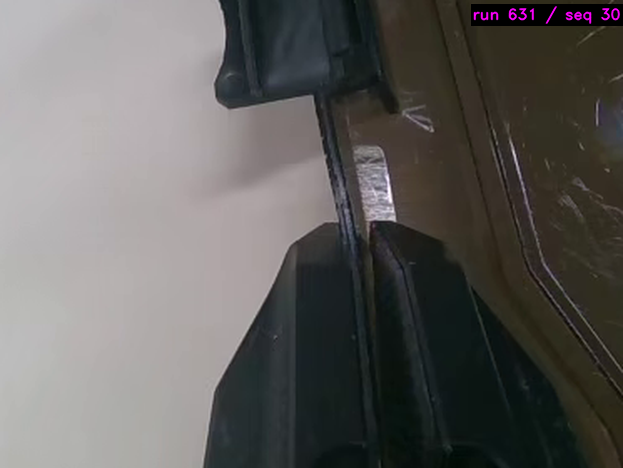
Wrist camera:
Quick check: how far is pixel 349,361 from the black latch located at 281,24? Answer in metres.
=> About 0.064 m
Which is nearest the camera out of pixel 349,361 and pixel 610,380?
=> Pixel 349,361
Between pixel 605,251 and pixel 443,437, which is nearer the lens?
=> Pixel 443,437
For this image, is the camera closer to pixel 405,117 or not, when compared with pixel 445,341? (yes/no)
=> No
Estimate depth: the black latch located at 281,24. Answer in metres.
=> About 0.109 m
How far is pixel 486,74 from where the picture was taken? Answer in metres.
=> About 0.114 m
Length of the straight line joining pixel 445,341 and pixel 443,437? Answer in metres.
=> About 0.011 m
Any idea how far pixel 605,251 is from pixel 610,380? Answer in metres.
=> About 0.019 m
